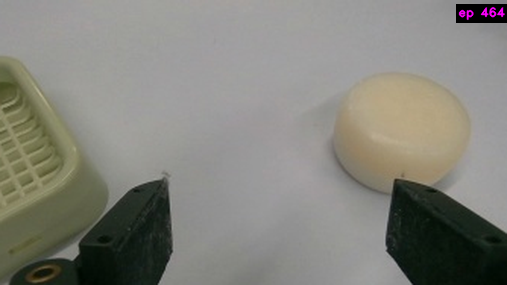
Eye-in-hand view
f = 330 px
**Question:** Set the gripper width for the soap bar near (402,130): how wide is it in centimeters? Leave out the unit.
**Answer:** 6.4

